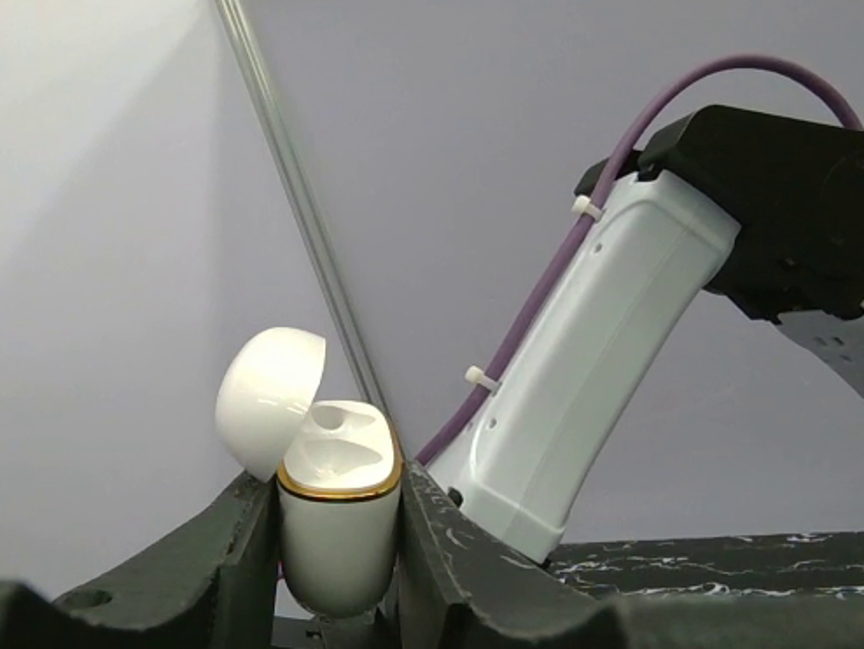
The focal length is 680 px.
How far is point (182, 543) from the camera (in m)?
0.10
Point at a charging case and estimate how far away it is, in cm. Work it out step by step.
Position in the image: (333, 452)
Edge pixels: (261, 333), (381, 597)
Size in pixels = √((381 − 261)² + (597 − 333)²) = 290 px
Real size ≈ 5.3 cm
Depth = focal length × real size ÷ size in pixels = 680 × 5.3 ÷ 290 = 12.4 cm
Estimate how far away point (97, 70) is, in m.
0.86
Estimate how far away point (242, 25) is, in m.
1.02
